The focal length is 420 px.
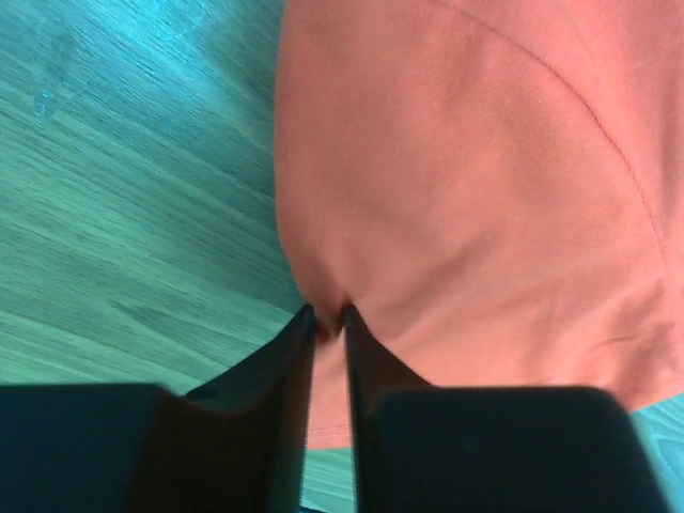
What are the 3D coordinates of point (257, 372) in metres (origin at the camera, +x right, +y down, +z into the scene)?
(-0.018, 0.023, 0.086)

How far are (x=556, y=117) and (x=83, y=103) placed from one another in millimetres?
118

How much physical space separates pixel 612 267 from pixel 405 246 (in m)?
0.075

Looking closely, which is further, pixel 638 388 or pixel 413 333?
pixel 638 388

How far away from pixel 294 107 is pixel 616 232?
0.108 meters

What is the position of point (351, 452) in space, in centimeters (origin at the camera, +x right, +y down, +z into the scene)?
(0.1, 2.3, 5.0)

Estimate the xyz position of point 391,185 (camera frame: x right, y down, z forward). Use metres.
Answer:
(0.013, -0.021, 0.116)

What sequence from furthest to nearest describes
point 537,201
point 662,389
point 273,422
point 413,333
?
point 662,389 → point 413,333 → point 537,201 → point 273,422

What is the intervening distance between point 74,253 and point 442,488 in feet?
0.442

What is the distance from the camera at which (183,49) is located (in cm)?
9.4

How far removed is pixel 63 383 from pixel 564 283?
0.196 m

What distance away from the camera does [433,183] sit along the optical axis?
0.117 m

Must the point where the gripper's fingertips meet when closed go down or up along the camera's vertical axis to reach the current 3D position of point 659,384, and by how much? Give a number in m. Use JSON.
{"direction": "down", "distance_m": 0.036}

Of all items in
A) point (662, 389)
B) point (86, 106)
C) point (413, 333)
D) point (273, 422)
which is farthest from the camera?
point (662, 389)

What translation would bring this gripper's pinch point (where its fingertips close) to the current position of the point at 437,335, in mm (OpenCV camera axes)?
(42, 9, 10)

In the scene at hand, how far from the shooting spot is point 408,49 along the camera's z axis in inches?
3.74

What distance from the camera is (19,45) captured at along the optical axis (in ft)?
0.299

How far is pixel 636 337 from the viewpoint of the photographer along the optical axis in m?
0.169

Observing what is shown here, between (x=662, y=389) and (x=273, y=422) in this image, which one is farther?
(x=662, y=389)

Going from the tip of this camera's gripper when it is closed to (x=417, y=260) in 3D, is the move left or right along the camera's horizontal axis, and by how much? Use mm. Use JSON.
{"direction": "right", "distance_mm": 29}

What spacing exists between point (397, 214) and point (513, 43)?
5.1cm

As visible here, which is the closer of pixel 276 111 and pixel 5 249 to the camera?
pixel 276 111

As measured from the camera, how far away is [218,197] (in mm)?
119

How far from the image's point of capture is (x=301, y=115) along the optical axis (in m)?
0.104

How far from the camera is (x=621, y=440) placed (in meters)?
0.031

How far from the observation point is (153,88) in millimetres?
99

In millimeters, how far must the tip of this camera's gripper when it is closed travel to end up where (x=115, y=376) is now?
92
